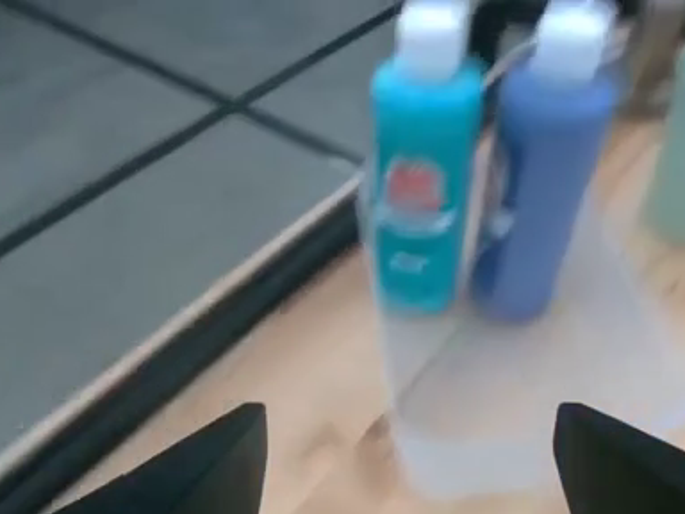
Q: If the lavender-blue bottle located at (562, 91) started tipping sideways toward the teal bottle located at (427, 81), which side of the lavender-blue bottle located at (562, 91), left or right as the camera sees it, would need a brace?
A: left
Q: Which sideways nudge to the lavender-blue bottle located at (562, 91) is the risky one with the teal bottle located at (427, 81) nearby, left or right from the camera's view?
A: left
